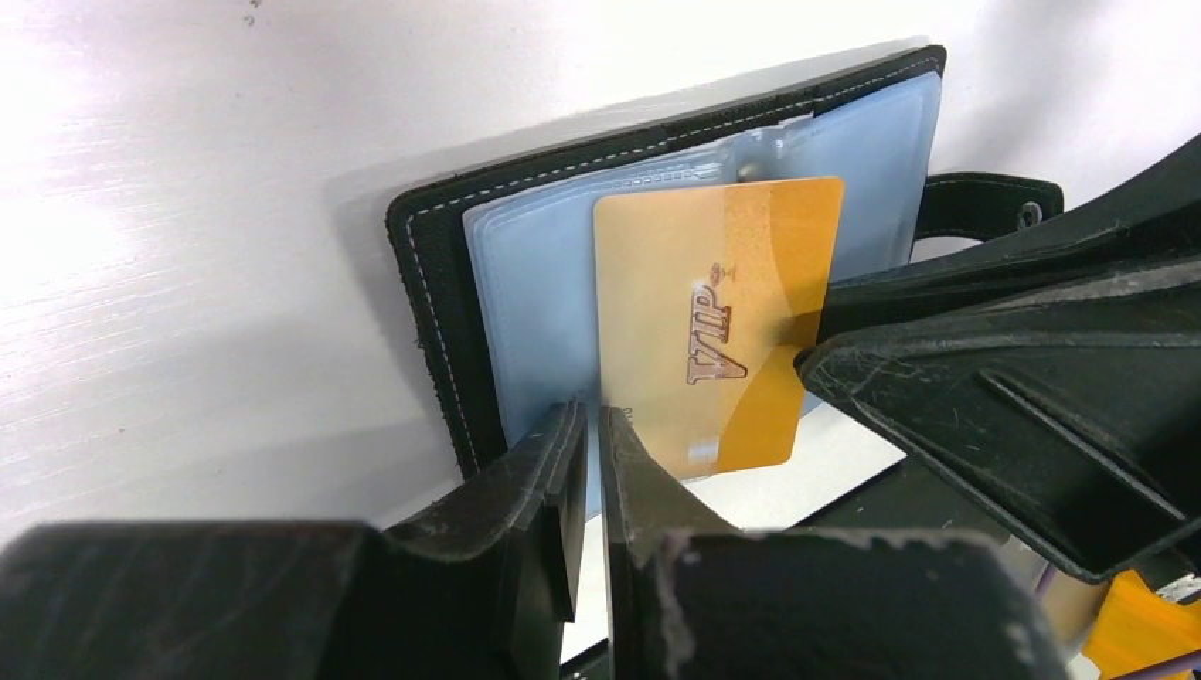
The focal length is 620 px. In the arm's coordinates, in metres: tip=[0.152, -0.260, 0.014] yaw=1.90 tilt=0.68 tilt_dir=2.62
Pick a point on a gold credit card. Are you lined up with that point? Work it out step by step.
Gold credit card: pixel (714, 254)
Going straight down, the gripper lands at: (570, 397)
Error right in the image ≈ 0.028 m
Error up in the image ≈ 0.038 m
Image right, in the arm's axes = (cos(yaw), sin(yaw)) = (cos(1.90), sin(1.90)) = (-0.323, 0.946)
Image up, in the arm's axes = (-sin(yaw), cos(yaw)) = (-0.946, -0.323)
Move = error right × image right + error up × image up = 0.028 × (-0.323, 0.946) + 0.038 × (-0.946, -0.323) = (-0.045, 0.014) m
Target = tip + move = (0.152, -0.260) + (-0.045, 0.014) = (0.107, -0.246) m
Length of the move = √((-0.045)² + 0.014²) = 0.047 m
Lined up (within 0.02 m)? 0.047 ≥ 0.02, so no
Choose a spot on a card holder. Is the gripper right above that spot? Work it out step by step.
Card holder: pixel (427, 211)
Going straight down, the gripper lands at: (570, 397)
Error right in the image ≈ -0.032 m
Error up in the image ≈ 0.053 m
Image right, in the arm's axes = (cos(yaw), sin(yaw)) = (cos(1.90), sin(1.90)) = (-0.323, 0.946)
Image up, in the arm's axes = (-sin(yaw), cos(yaw)) = (-0.946, -0.323)
Move = error right × image right + error up × image up = -0.032 × (-0.323, 0.946) + 0.053 × (-0.946, -0.323) = (-0.040, -0.047) m
Target = tip + move = (0.152, -0.260) + (-0.040, -0.047) = (0.112, -0.307) m
Length of the move = √((-0.040)² + (-0.047)²) = 0.062 m
Lined up (within 0.02 m)? 0.062 ≥ 0.02, so no
